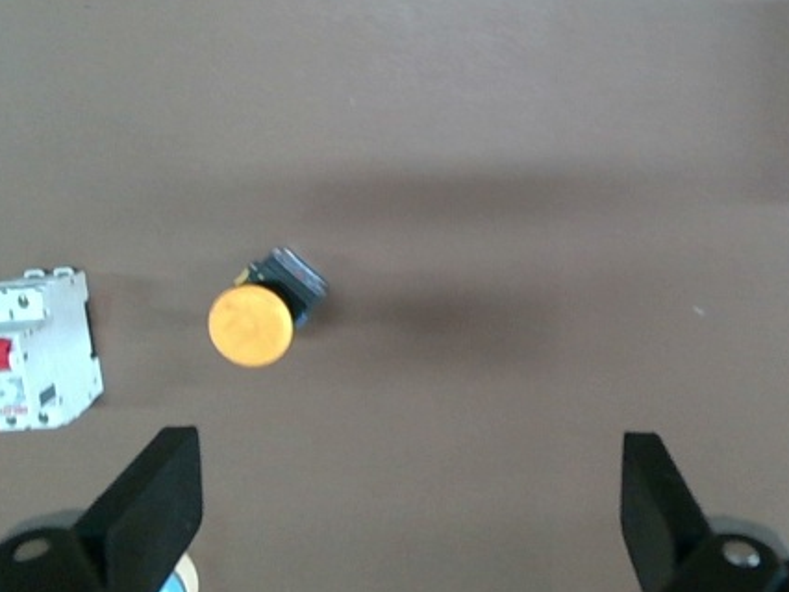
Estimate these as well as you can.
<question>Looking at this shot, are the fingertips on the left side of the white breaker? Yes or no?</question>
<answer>no</answer>
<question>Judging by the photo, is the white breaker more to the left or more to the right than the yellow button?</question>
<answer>left</answer>
